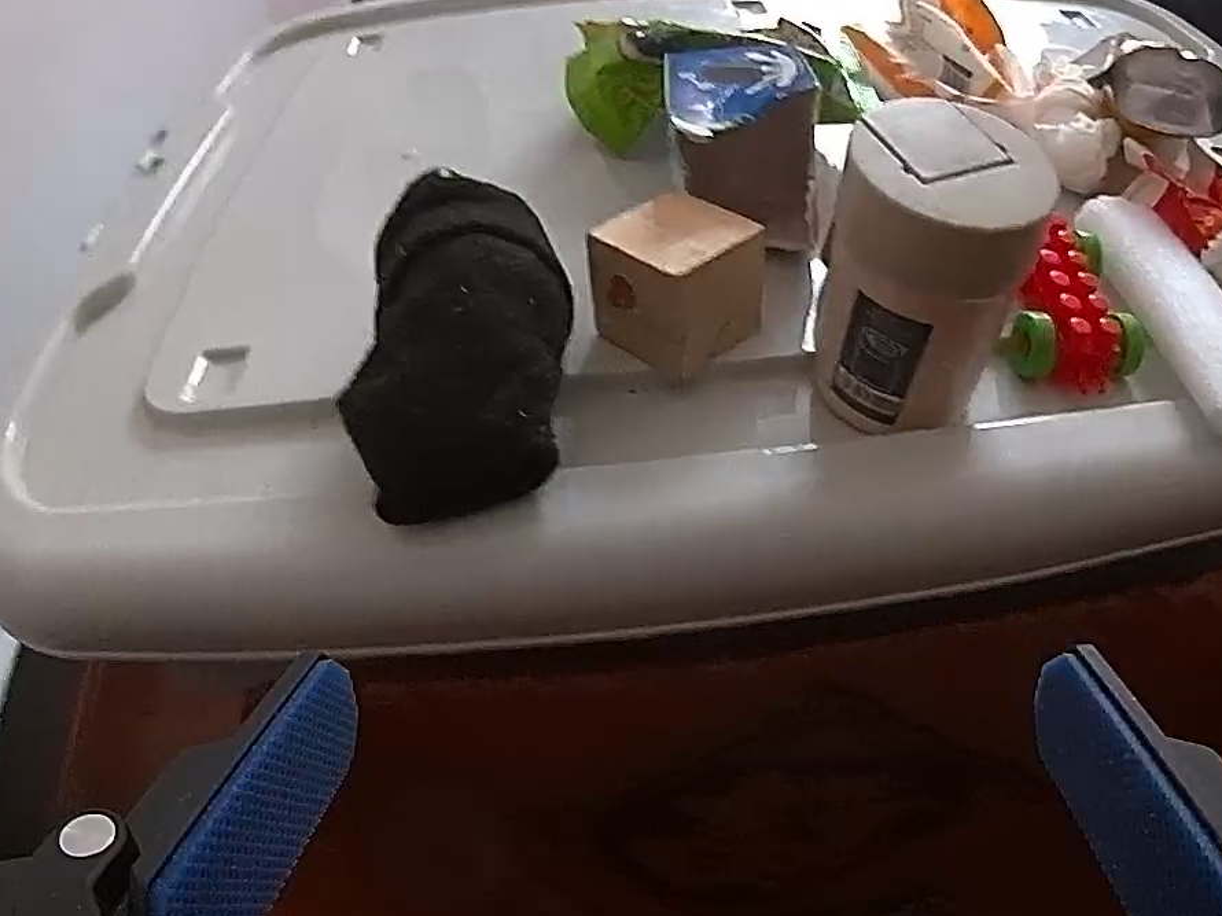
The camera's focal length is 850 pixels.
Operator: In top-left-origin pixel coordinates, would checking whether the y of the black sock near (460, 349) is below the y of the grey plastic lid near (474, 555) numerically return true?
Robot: yes
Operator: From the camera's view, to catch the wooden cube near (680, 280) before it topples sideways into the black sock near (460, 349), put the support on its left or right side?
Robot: left
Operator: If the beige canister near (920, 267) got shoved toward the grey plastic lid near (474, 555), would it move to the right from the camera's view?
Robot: no
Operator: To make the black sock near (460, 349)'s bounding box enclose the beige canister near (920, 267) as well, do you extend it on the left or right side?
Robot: right
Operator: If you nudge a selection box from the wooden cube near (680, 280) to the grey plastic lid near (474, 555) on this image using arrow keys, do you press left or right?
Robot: left
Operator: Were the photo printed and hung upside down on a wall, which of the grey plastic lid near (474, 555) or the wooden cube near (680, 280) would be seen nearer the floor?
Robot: the wooden cube
